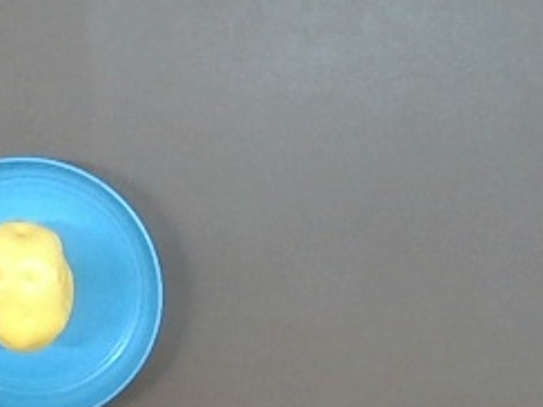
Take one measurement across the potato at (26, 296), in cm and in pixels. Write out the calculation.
Actual span ≈ 8.7 cm
Endpoints: (26, 223), (26, 350)
Span in the image = 350 - 223 = 127 px
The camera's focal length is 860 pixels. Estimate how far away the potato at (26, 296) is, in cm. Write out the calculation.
Distance from the camera = focal length × actual span / span in the image = 860 × 8.7 / 127 = 58.9 cm
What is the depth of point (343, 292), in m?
0.638
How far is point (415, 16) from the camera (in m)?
0.610
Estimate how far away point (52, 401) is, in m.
0.640
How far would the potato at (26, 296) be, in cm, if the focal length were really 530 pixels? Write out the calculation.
Distance from the camera = focal length × actual span / span in the image = 530 × 8.7 / 127 = 36.3 cm
